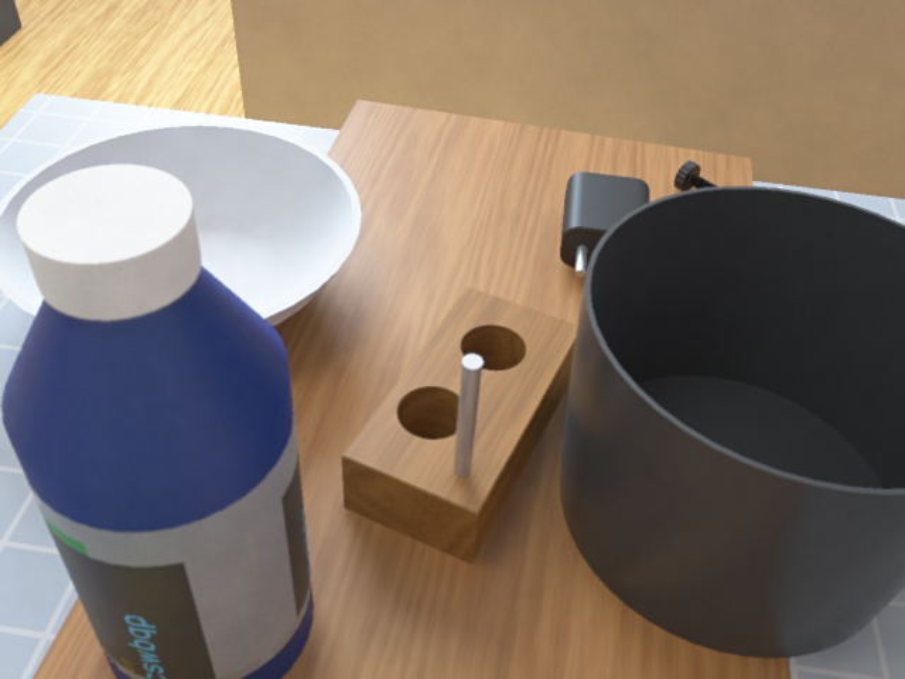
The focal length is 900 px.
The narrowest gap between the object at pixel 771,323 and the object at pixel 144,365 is 78 millimeters.
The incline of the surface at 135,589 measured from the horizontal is 90°.
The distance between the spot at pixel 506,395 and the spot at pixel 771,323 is 99 millimeters.
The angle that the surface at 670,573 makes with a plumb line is 4°.
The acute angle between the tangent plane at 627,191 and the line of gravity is 90°.
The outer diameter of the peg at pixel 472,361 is 5 millimeters.
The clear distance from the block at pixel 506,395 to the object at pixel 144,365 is 23 millimeters.
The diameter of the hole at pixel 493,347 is 23 millimeters.
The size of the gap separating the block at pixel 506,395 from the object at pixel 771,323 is 8 millimeters.
